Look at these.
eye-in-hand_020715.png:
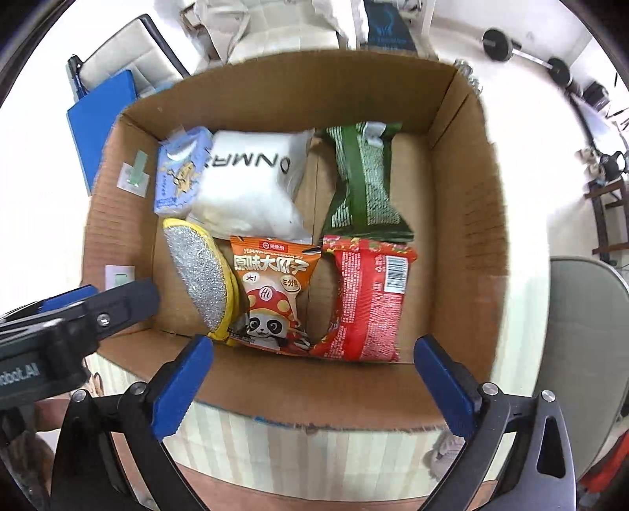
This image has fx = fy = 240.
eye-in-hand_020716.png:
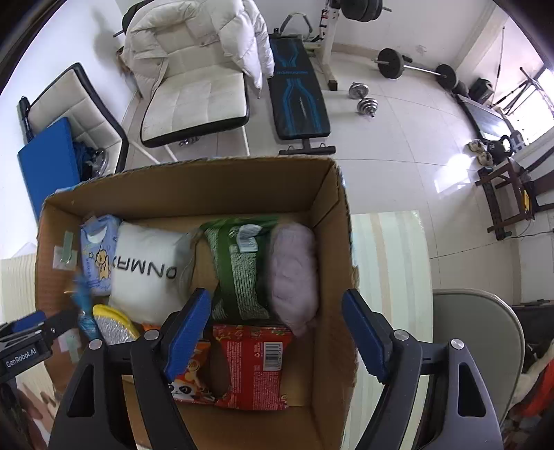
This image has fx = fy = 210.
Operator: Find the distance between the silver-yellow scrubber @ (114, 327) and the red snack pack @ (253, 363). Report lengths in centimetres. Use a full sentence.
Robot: The distance of the silver-yellow scrubber @ (114, 327) from the red snack pack @ (253, 363) is about 14.9 centimetres.
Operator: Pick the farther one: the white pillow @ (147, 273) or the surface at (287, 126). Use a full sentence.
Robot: Between the white pillow @ (147, 273) and the surface at (287, 126), the more distant from the lens is the surface at (287, 126).
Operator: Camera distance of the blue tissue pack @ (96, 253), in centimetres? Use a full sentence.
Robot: In this image, the depth of the blue tissue pack @ (96, 253) is roughly 19.7 centimetres.
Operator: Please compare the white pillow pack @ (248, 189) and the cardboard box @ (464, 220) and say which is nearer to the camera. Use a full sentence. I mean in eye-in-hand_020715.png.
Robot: Between the white pillow pack @ (248, 189) and the cardboard box @ (464, 220), the one more in the foreground is the cardboard box.
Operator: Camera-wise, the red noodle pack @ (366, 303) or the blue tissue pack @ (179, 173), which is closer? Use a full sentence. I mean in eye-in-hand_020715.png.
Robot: Depth-wise, of the red noodle pack @ (366, 303) and the blue tissue pack @ (179, 173), the nearer is the red noodle pack.
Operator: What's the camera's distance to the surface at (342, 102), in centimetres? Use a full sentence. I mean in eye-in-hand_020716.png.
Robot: The distance between the camera and the surface at (342, 102) comes out to 113.0 centimetres.
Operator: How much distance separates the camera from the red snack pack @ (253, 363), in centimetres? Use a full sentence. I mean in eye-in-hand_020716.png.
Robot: Seen from the camera, the red snack pack @ (253, 363) lies at a depth of 17.5 centimetres.
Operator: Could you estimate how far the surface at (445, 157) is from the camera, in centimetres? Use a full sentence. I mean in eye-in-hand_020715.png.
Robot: The camera sees the surface at (445, 157) at a depth of 17.5 centimetres.
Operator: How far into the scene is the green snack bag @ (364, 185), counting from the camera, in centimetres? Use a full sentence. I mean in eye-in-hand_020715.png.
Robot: Judging by eye, the green snack bag @ (364, 185) is 17.3 centimetres from the camera.
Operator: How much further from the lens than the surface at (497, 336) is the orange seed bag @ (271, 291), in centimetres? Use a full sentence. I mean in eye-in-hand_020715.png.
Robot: Seen from the camera, the orange seed bag @ (271, 291) lies further off than the surface at (497, 336) by about 9.2 centimetres.
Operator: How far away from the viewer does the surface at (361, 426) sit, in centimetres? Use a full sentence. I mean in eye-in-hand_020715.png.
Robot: In camera coordinates, the surface at (361, 426) has a depth of 11.1 centimetres.
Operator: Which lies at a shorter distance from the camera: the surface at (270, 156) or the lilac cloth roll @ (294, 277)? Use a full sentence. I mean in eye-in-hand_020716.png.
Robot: Of the two, the surface at (270, 156) and the lilac cloth roll @ (294, 277), the one nearest the camera is the surface at (270, 156).
